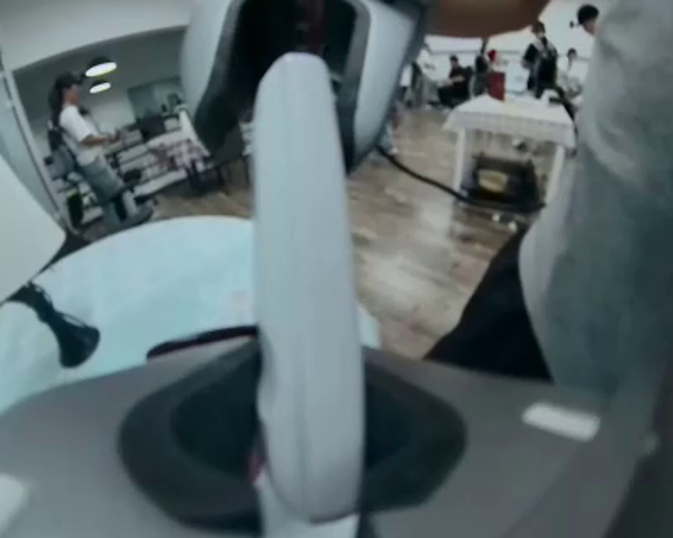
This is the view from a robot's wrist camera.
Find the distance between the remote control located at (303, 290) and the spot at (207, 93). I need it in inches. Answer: Approximately 3.1 in.
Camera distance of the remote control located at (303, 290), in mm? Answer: Somewhere near 67 mm.
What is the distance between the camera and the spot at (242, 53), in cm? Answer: Estimated at 8.4 cm.
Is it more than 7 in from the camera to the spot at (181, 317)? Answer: Yes.
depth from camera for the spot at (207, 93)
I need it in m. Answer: 0.071 m.
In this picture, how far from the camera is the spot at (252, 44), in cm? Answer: Depth: 9.1 cm.
